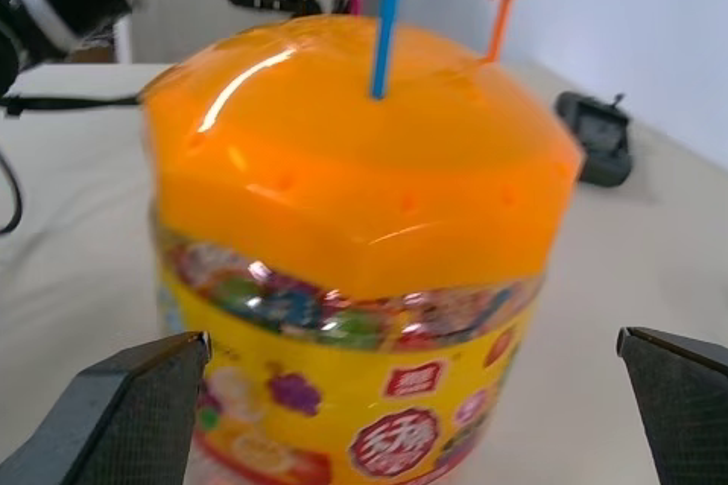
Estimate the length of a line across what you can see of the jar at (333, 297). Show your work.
True size ≈ 11.2 cm
Edges: (162, 308), (542, 284)
Size in pixels = sqrt((542 - 162)^2 + (308 - 284)^2) = 381 px
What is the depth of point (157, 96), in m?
0.168
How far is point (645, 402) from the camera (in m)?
0.096
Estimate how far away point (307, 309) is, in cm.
15.3
